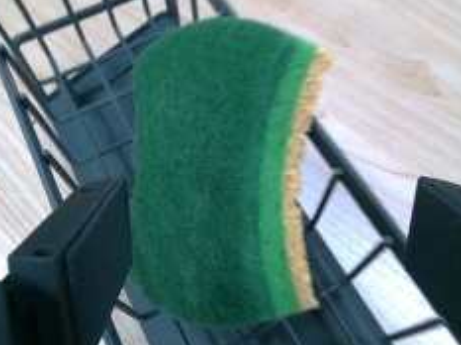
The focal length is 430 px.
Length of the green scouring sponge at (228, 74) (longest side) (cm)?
I make the green scouring sponge at (228, 74) about 9.7 cm.
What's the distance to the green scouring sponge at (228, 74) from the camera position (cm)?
The depth is 13.4 cm.
